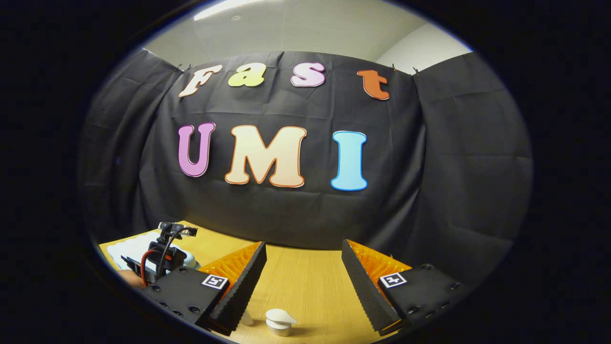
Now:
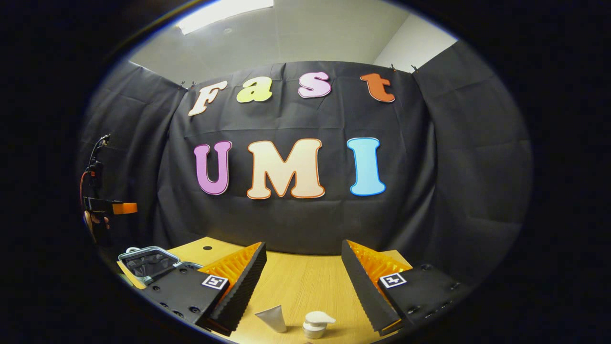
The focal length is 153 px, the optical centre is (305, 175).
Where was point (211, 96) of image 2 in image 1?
[203, 79]
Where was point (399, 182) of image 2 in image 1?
[382, 181]
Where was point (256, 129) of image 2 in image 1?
[242, 113]
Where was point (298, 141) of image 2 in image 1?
[283, 128]
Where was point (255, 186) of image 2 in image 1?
[234, 170]
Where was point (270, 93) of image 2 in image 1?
[262, 79]
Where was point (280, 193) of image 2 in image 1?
[259, 179]
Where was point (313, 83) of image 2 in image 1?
[308, 73]
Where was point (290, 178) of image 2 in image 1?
[270, 165]
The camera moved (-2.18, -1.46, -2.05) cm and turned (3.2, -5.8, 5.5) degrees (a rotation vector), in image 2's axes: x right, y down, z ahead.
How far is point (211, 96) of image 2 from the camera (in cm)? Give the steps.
Same point in image 1: (203, 79)
Lens distortion: too large to triangulate
Depth ≈ 80.1 cm
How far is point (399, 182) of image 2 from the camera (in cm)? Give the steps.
Same point in image 1: (382, 181)
Lens distortion: too large to triangulate
Depth ≈ 64.2 cm
